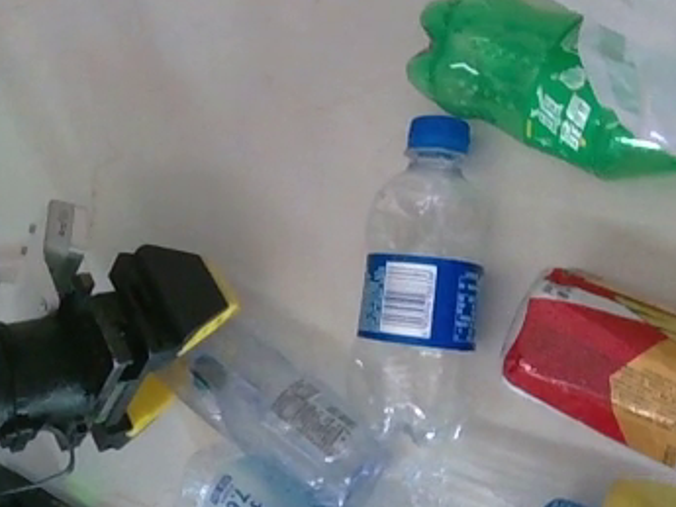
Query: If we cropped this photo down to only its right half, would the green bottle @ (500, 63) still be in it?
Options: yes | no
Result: yes
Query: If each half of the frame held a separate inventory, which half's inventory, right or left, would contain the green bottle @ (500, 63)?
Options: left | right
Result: right
